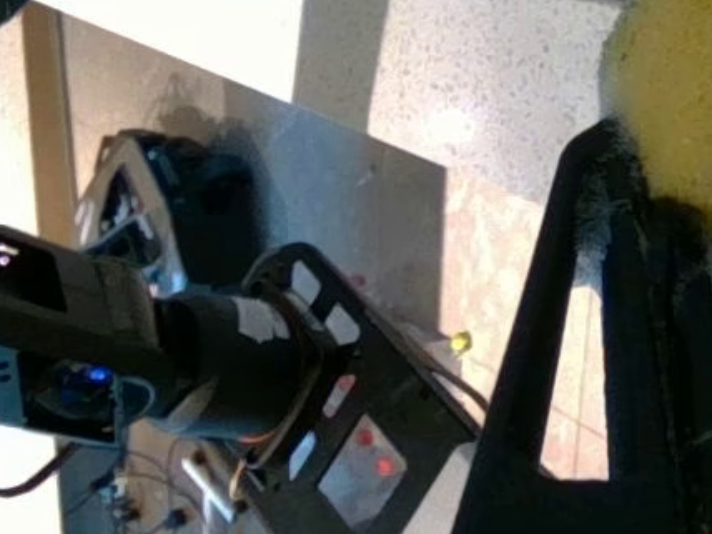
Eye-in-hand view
Question: distance from the surface at (330,533) to the surface at (445,288) in centimeters?
Answer: 142 cm

Question: distance from the surface at (330,531) to the surface at (250,215) in centimeters?
Answer: 202 cm

Question: distance from the surface at (233,117) to the surface at (469,353) in centimeters?
Answer: 100 cm

Question: Give me the depth of the surface at (469,353). Answer in centimeters.
Answer: 202 cm

Question: Checking: how far is the surface at (250,215) from my camera right now in centimeters?
Answer: 265 cm

Question: Which is the more faraway one, the surface at (233,117) or the surface at (330,531)?
Answer: The surface at (233,117)

Question: In terms of distance from the camera, by what margin does the surface at (445,288) exceed the surface at (435,42) in centimeters?
Answer: 152 cm

Question: How far does the surface at (330,533) lie from the point of view of this shot in centimeters?
Answer: 66 cm

